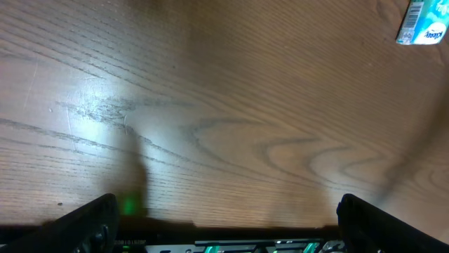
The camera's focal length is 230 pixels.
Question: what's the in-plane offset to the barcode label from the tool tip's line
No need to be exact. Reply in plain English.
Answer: It needs 24 cm right and 8 cm up.

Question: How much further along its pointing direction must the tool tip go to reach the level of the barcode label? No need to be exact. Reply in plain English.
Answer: Roughly 26 cm.

